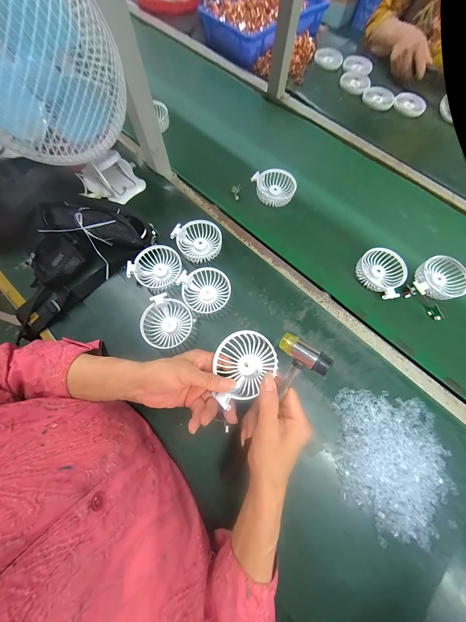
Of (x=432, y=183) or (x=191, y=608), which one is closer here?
(x=191, y=608)

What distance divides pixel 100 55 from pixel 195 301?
14.16 inches

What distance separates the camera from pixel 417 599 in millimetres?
286

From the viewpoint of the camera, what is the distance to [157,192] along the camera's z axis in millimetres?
471

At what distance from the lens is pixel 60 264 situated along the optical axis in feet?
1.25

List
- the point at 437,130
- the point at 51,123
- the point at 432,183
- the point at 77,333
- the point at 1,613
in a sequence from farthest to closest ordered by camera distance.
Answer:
the point at 437,130 → the point at 432,183 → the point at 77,333 → the point at 51,123 → the point at 1,613

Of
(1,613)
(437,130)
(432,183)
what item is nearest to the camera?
(1,613)

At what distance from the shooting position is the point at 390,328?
15.50 inches

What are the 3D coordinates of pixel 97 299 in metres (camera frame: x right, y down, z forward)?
(-0.269, -0.023, 0.400)

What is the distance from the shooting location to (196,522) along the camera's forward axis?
0.859 ft

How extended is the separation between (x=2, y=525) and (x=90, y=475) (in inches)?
2.54

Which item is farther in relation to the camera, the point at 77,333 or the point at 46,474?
the point at 77,333

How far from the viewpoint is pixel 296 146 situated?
22.03 inches

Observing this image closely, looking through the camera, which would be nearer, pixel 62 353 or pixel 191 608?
pixel 191 608

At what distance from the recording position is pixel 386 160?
519 millimetres

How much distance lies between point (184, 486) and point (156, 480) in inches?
2.70

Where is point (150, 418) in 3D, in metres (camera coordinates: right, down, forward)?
(-0.134, 0.176, 0.331)

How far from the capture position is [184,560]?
0.22m

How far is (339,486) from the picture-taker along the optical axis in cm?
31.7

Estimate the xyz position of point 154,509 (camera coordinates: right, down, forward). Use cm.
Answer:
(-8.7, 22.0, 22.3)

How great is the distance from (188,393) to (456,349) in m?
0.50

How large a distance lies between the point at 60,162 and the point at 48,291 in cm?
22.6

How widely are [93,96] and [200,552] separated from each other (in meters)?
0.59
